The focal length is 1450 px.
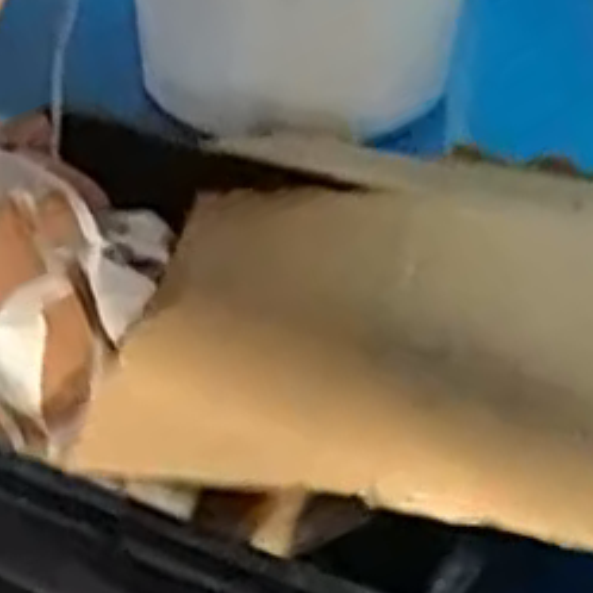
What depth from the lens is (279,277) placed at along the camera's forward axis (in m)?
1.044

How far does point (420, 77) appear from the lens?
170.0 cm

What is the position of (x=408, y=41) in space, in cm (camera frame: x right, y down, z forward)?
(12.5, -28.7, 169.8)

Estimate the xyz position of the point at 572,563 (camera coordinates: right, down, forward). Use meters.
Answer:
(0.208, 0.202, 1.099)

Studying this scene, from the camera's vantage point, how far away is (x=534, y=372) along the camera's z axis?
1016 millimetres

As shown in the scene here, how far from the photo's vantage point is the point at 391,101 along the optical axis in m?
1.686

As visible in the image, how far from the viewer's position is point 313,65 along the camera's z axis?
1656 millimetres

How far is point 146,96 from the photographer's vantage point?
70.15 inches

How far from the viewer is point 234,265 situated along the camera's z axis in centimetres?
104.8

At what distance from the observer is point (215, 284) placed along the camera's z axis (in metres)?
1.027

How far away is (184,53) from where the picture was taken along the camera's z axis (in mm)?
1672

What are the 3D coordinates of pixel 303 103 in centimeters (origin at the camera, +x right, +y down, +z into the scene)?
(0.7, -21.5, 166.2)
